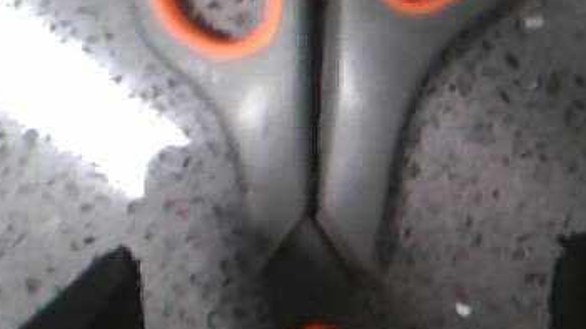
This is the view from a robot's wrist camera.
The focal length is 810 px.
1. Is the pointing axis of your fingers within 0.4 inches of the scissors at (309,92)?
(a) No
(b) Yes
a
